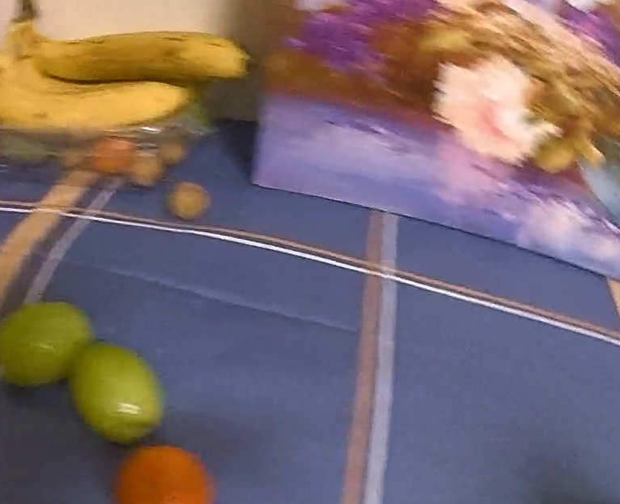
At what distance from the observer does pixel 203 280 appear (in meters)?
0.28

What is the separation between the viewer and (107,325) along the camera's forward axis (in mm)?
250

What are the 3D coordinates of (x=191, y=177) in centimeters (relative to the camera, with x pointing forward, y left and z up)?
(36.2, 8.7, 5.8)

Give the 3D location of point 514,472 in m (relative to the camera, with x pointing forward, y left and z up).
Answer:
(0.220, -0.108, -0.107)

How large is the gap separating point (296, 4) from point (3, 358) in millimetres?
271

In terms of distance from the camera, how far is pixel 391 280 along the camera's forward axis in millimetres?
305

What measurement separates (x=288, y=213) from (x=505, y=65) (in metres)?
0.18

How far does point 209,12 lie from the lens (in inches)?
14.71

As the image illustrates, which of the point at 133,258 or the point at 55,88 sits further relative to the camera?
the point at 55,88

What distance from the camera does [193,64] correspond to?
0.32m

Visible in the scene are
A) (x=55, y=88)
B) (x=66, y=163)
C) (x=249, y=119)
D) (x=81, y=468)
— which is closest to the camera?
(x=81, y=468)

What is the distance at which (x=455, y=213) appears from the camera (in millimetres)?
356

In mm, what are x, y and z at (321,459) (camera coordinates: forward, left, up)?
(213, -6, -95)

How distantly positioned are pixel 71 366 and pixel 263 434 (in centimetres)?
9.9

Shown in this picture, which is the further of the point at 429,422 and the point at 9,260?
the point at 9,260

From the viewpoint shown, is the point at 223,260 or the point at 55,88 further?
the point at 55,88

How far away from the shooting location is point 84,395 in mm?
194

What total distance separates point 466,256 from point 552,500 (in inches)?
6.95

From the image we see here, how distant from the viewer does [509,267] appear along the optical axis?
0.34 m

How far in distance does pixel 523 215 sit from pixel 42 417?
34.2 centimetres

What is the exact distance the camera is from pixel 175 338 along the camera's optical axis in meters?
0.25

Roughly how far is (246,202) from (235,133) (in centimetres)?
10.3

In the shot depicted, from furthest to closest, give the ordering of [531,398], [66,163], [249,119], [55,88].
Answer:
[249,119] > [66,163] > [55,88] > [531,398]
